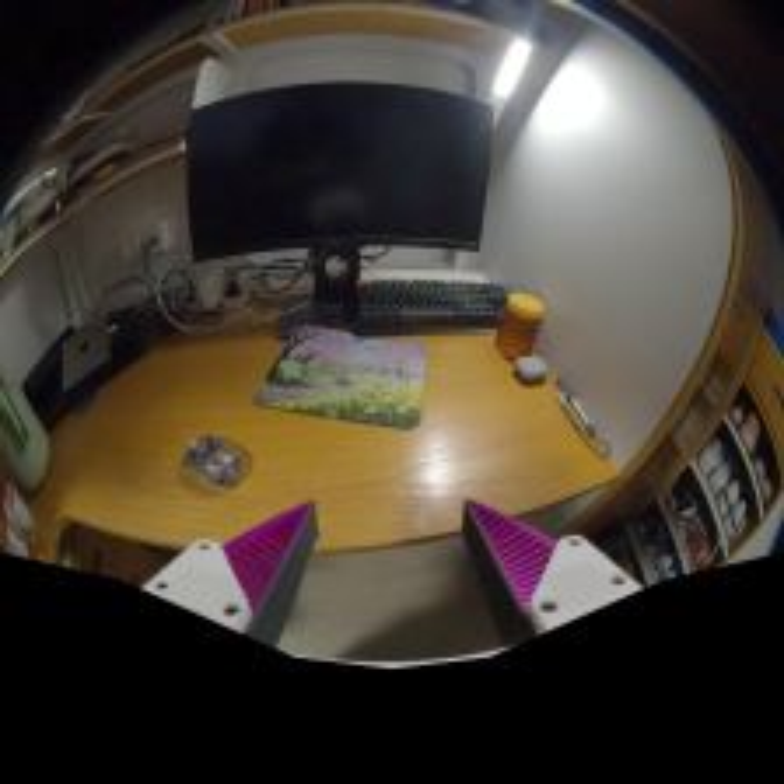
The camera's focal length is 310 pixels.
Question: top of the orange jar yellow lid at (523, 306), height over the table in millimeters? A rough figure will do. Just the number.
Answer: 116

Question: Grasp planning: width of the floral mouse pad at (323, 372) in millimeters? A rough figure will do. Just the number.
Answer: 251

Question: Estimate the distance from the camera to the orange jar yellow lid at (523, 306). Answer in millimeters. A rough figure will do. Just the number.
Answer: 531

